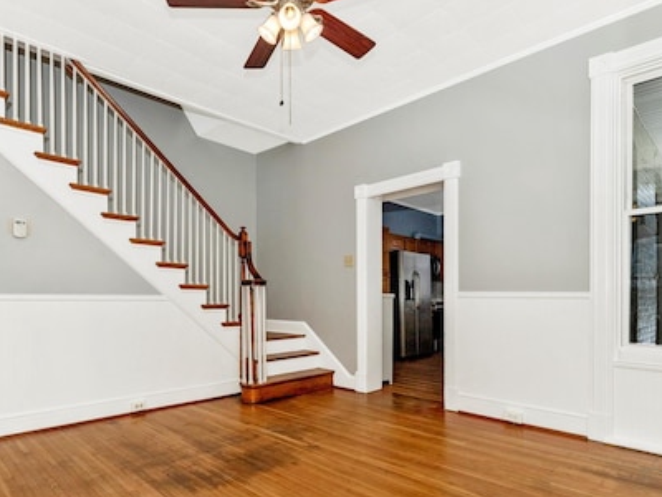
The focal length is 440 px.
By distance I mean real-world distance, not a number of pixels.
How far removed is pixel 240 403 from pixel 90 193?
2.40m

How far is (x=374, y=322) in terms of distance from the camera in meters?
4.88

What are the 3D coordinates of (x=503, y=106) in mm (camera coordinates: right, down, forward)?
(1404, -1144, 3937)

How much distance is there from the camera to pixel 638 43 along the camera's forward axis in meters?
3.39

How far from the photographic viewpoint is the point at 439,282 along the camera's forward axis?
8574mm

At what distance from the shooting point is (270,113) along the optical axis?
15.9 ft

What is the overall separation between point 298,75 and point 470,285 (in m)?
2.43

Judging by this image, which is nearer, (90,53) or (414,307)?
(90,53)

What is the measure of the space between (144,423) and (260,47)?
118 inches

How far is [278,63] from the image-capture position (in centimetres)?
386

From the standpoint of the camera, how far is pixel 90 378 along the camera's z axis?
3.46 m

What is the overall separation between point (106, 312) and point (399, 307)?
447cm

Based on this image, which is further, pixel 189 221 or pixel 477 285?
pixel 189 221

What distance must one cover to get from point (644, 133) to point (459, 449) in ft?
8.53

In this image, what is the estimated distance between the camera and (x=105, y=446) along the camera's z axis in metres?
2.84

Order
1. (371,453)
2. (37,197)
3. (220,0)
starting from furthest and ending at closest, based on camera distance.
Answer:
(37,197) → (371,453) → (220,0)

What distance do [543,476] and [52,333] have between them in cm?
366

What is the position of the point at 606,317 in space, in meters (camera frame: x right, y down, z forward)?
(1.94, 0.52, 3.29)

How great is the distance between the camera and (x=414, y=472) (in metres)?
2.55

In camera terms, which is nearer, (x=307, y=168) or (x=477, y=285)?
(x=477, y=285)

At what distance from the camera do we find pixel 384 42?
363 centimetres

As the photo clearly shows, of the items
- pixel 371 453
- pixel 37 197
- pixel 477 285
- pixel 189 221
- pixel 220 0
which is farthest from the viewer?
pixel 189 221

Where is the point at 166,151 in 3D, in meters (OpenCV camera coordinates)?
(-2.09, -1.18, 5.41)
